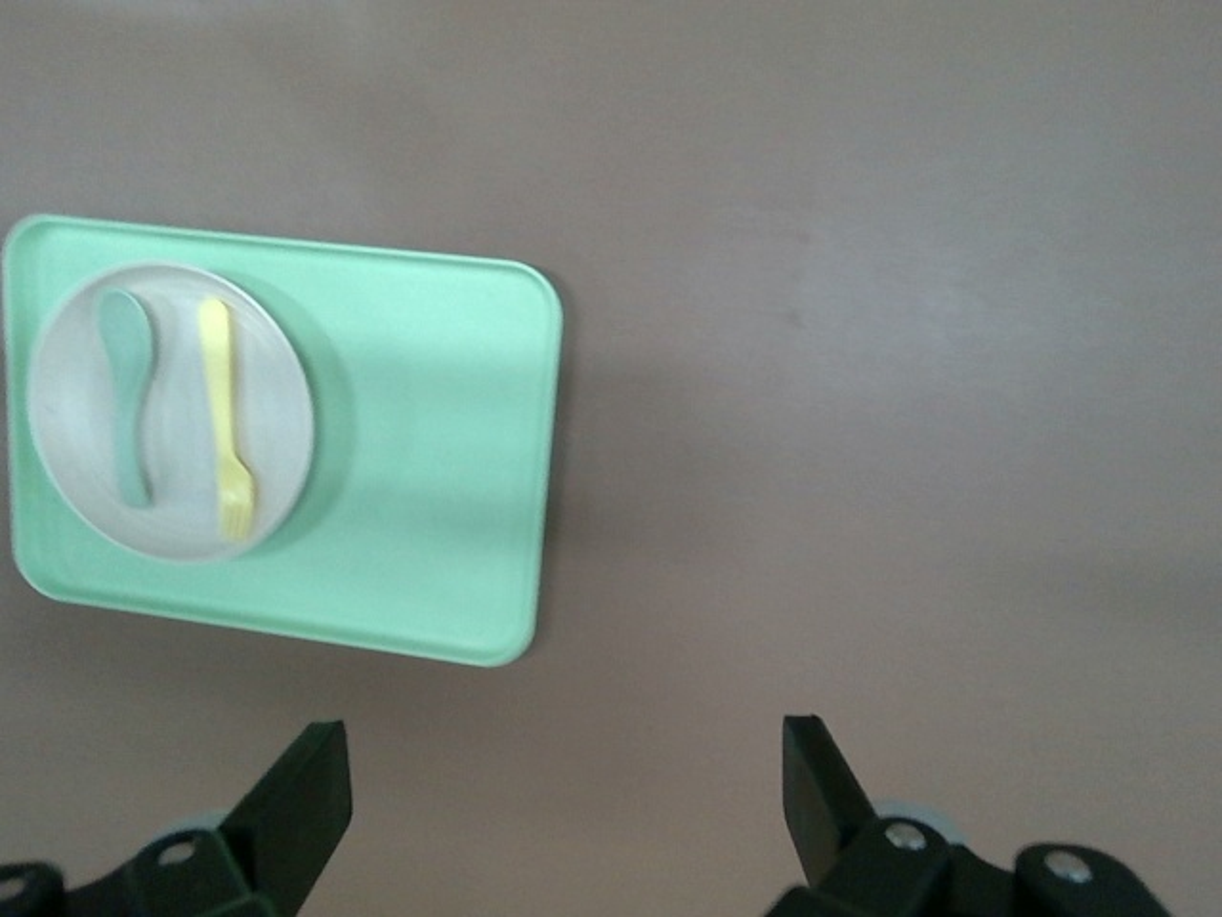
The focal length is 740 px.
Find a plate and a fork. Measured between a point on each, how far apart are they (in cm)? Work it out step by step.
Plate: at (69, 405), depth ≈ 49.3 cm
Fork: at (235, 482), depth ≈ 49.3 cm
Offset in the image plane ≈ 12.5 cm
Depth offset = 49.3 − 49.3 = 0.0 cm
Distance = √(offset in the image plane² + depth offset²) = √(12.5² + 0.0²) = 12.5 cm
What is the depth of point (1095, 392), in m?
0.435
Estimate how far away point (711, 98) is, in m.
0.432
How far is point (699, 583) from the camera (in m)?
0.481
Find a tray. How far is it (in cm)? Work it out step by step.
Pixel: (409, 545)
Edge pixels: (250, 628), (289, 240)
Size in the image = √((289 − 250)² + (628 − 240)²) = 390 px
Real size ≈ 26.8 cm
Depth = focal length × real size / size in the image = 740 × 26.8 / 390 = 50.9 cm
